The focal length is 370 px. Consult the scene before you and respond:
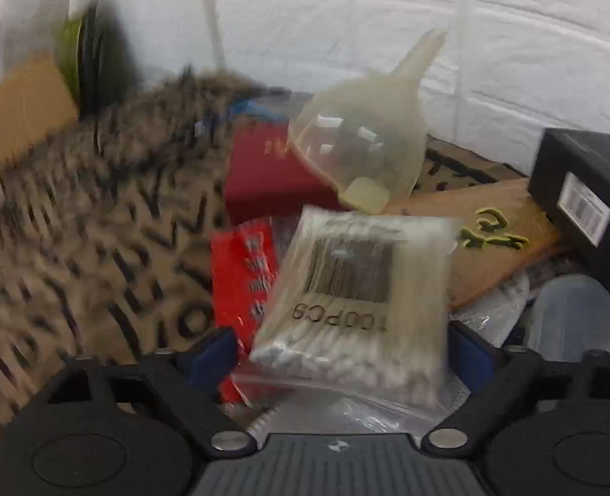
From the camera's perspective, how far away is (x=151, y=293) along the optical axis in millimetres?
167

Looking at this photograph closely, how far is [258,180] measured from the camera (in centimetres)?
17.9

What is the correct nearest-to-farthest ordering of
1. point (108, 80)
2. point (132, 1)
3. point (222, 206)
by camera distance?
point (222, 206), point (132, 1), point (108, 80)

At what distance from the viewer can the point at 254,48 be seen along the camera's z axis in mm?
327

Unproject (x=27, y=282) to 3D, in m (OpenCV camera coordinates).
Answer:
(-0.176, 0.021, 0.184)

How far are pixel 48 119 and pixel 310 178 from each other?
49.8 centimetres

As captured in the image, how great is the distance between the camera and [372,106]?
0.531 ft

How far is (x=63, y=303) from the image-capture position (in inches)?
6.60

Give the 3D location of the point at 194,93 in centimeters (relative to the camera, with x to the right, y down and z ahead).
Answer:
(-12.2, -16.4, 36.1)

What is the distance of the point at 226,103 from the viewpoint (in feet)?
1.071

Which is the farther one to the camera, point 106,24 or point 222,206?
point 106,24

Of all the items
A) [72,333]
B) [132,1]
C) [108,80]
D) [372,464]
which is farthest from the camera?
[108,80]

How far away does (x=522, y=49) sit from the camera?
166mm

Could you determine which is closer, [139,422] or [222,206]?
[139,422]

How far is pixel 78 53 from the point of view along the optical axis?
1.596ft

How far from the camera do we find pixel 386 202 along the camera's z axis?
0.549 feet

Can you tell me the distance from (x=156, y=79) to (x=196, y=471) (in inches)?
23.26

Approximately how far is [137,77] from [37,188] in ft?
1.212

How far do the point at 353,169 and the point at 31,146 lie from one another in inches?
17.12

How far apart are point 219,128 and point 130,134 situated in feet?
0.323

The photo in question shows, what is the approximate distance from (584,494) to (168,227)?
0.210 meters

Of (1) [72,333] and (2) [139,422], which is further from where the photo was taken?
(1) [72,333]

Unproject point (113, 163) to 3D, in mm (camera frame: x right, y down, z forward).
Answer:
(-159, -68, 270)
